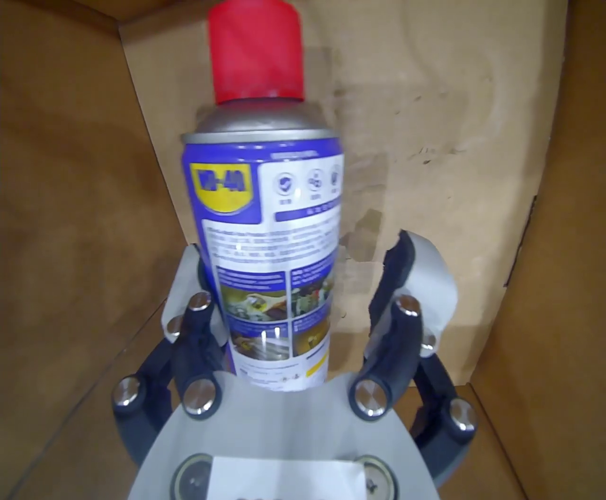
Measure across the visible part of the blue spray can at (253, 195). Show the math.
True span ≈ 5.2 cm
Endpoints: (188, 195), (341, 195)
Span in the image = 341 − 188 = 153 px
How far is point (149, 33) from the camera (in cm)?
10.0
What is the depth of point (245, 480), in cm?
4.2
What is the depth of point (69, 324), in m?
0.078
